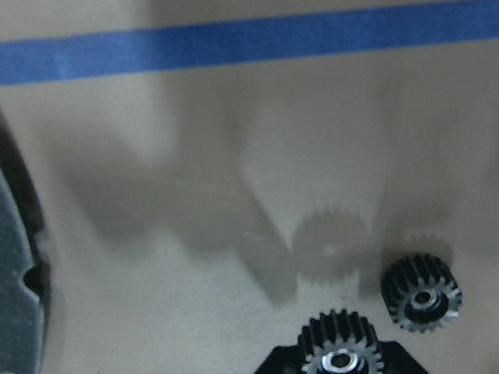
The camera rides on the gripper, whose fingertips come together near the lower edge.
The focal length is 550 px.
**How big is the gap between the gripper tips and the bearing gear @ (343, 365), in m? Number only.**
0.018

